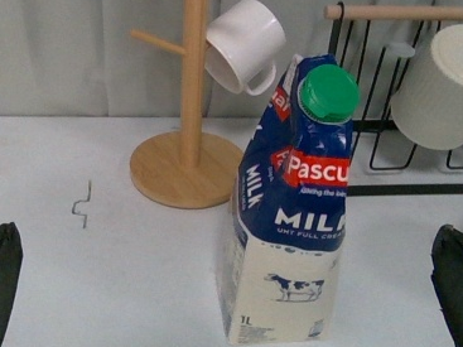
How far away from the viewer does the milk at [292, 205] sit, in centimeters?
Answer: 28 cm
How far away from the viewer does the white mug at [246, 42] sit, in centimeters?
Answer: 46 cm
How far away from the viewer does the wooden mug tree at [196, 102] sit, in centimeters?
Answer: 48 cm
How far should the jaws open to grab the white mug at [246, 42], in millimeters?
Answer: 70 mm
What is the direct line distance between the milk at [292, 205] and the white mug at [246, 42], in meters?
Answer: 0.22 m
